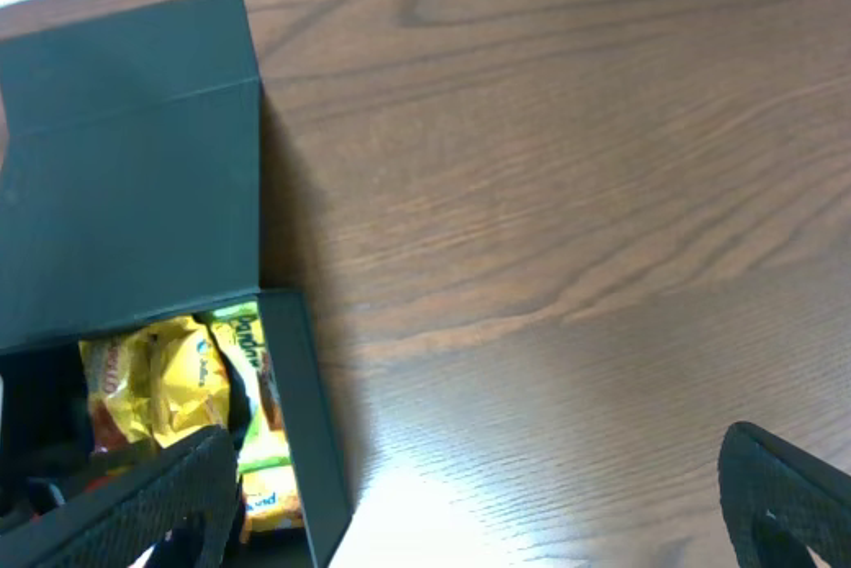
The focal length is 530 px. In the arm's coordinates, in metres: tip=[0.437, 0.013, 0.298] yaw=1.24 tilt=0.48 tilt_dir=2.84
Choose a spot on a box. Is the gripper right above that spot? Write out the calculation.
Box: at (120, 246)
Going straight down, the gripper lands at: (479, 337)
Offset right in the picture ≈ -0.238 m
Offset up in the picture ≈ 0.063 m
Picture right, in the arm's axes = (cos(yaw), sin(yaw)) = (cos(1.24), sin(1.24)) = (0.325, 0.946)
Picture up, in the arm's axes = (-sin(yaw), cos(yaw)) = (-0.946, 0.325)
Move = offset right × picture right + offset up × picture up = -0.238 × (0.325, 0.946) + 0.063 × (-0.946, 0.325) = (-0.137, -0.205) m
Goal = tip + move = (0.437, 0.013) + (-0.137, -0.205) = (0.300, -0.192) m
Length of the move = √((-0.137)² + (-0.205)²) = 0.247 m
Lined up (within 0.02 m)? 0.247 ≥ 0.02, so no
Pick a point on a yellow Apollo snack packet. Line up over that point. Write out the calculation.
Yellow Apollo snack packet: at (189, 372)
Going straight down, the gripper lands at: (479, 337)
Offset right in the picture ≈ -0.202 m
Offset up in the picture ≈ -0.023 m
Picture right, in the arm's axes = (cos(yaw), sin(yaw)) = (cos(1.24), sin(1.24)) = (0.325, 0.946)
Picture up, in the arm's axes = (-sin(yaw), cos(yaw)) = (-0.946, 0.325)
Move = offset right × picture right + offset up × picture up = -0.202 × (0.325, 0.946) + (-0.023) × (-0.946, 0.325) = (-0.044, -0.199) m
Goal = tip + move = (0.437, 0.013) + (-0.044, -0.199) = (0.393, -0.186) m
Length of the move = √((-0.044)² + (-0.199)²) = 0.204 m
Lined up before the move (within 0.02 m)? 0.204 ≥ 0.02, so no
